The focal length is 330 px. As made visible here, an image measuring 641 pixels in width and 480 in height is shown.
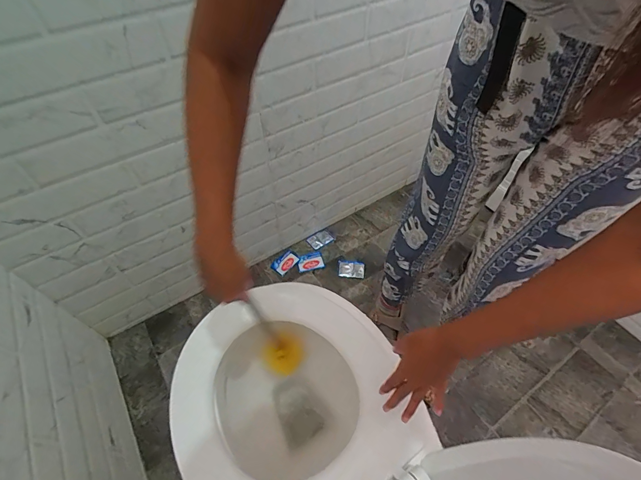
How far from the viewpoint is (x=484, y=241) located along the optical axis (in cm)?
55.8

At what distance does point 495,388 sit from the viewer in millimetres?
910

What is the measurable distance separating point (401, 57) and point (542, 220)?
62.0 cm

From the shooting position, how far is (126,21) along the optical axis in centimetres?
51.0

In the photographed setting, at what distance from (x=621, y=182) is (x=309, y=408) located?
70.7 centimetres

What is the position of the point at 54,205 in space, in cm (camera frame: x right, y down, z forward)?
(-50.1, -6.5, 62.8)

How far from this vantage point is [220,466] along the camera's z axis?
487 mm

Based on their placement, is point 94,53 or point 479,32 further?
point 94,53

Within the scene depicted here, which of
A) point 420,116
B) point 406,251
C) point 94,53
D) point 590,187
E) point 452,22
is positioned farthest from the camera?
point 420,116

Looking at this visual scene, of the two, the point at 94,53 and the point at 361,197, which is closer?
the point at 94,53

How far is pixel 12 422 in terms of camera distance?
1.586 feet

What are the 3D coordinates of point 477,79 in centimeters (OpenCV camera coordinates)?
(20.8, -21.2, 43.9)

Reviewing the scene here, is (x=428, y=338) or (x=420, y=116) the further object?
(x=420, y=116)

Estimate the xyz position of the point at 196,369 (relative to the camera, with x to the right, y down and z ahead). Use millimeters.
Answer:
(-206, 215, 552)

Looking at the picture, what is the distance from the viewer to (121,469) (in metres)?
0.70

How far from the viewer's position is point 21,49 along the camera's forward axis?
1.564ft

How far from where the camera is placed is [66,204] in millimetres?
639

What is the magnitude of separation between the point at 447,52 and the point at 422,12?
213mm

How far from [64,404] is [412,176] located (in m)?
1.27

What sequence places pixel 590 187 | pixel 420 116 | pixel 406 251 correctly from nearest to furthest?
pixel 590 187 < pixel 406 251 < pixel 420 116

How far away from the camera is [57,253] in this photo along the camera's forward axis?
69.9 centimetres

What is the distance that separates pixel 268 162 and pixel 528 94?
594 mm

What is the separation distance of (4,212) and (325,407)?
2.437ft
